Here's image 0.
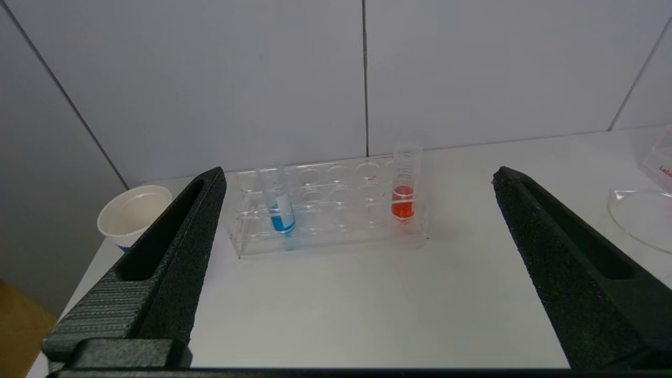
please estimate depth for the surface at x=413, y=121 52.3 cm
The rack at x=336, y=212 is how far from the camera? 47.0 cm
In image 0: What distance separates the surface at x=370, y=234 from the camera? 44.0 cm
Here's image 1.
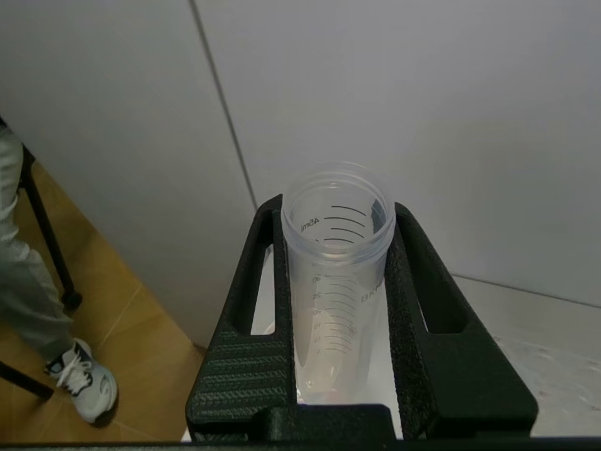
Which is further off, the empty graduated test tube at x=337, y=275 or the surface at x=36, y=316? The surface at x=36, y=316
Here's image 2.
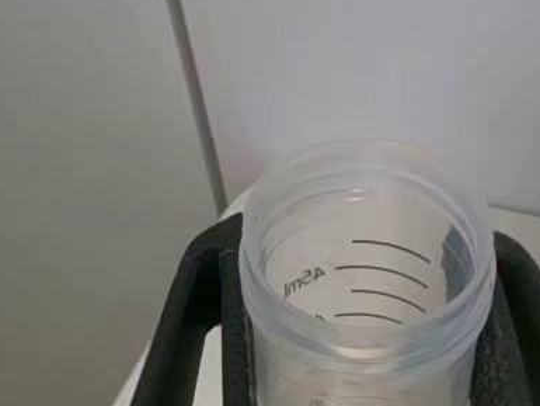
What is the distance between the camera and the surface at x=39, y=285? 61.0 cm
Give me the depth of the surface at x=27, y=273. 60.4 cm
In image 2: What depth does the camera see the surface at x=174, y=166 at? 43.8 cm
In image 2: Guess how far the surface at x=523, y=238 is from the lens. 33.8 cm
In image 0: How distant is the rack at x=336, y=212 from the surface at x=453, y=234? 15.6 cm
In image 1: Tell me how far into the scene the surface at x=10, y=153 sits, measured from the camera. 119.6 cm
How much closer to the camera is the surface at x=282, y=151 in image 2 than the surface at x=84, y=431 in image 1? 87.7 cm
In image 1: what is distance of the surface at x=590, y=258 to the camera 38.5 cm
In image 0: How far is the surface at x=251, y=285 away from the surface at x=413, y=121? 33.3 cm
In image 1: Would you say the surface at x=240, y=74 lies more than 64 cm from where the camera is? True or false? False
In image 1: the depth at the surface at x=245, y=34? 33.6 cm
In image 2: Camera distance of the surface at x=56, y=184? 50.5 cm
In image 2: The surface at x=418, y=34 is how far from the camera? 31.0 cm
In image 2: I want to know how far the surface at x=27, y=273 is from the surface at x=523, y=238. 37.2 cm
